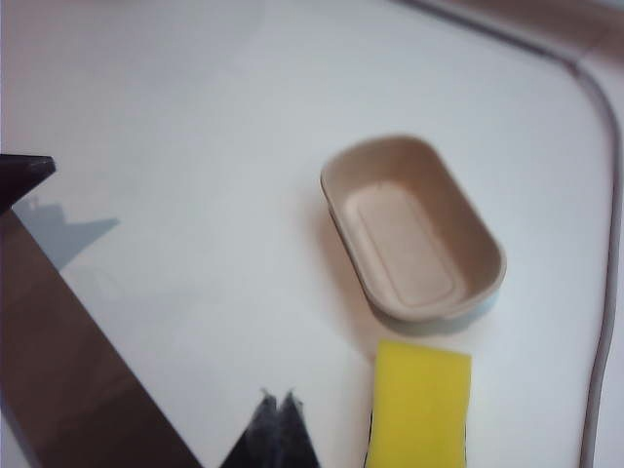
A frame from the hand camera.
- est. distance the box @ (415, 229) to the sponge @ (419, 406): 17 cm.
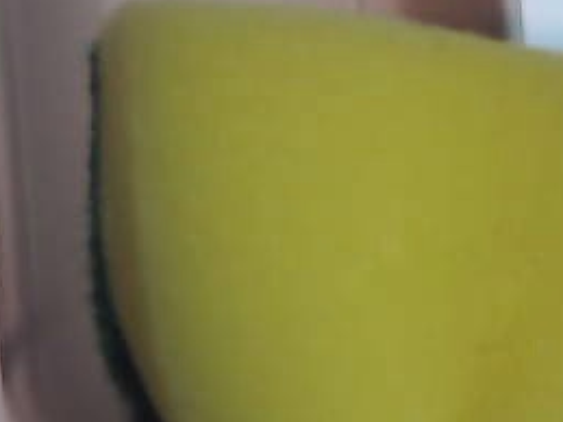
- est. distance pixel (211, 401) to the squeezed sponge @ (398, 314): 2 cm.
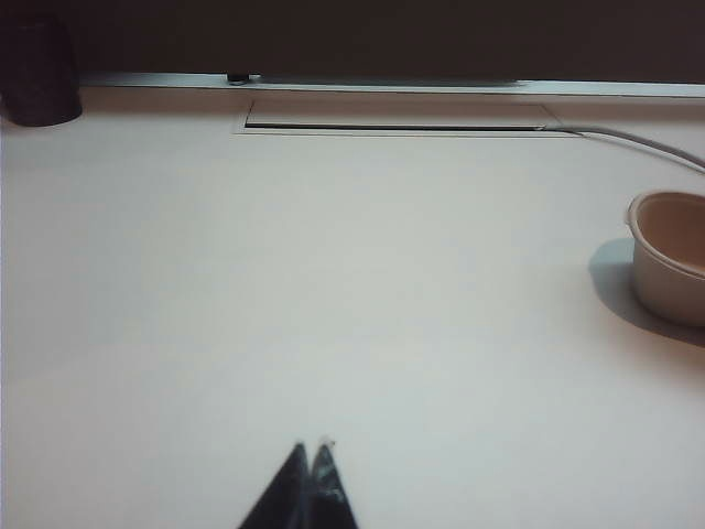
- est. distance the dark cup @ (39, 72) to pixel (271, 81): 25 cm.
